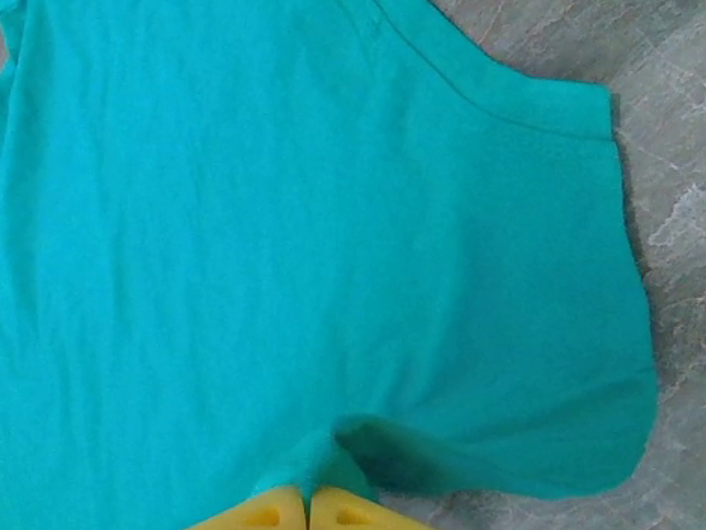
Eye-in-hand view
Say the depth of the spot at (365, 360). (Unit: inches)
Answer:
It's roughly 9.6 in from the lens.
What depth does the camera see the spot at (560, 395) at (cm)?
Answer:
Somewhere near 20.0 cm.
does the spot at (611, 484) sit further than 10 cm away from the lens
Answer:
yes
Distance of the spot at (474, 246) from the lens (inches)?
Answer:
Depth: 8.4 in.
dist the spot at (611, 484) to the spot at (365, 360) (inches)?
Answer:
Close to 3.9 in.
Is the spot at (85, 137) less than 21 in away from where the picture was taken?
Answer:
yes
